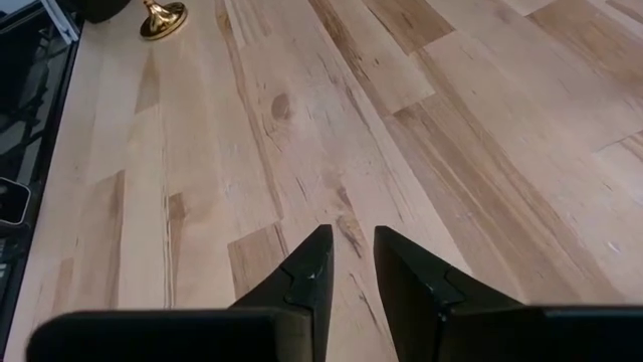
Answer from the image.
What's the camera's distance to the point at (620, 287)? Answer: Estimated at 149 mm.
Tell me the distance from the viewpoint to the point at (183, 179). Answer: Looks like 269 mm.
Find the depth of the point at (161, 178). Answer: It's roughly 278 mm from the lens.
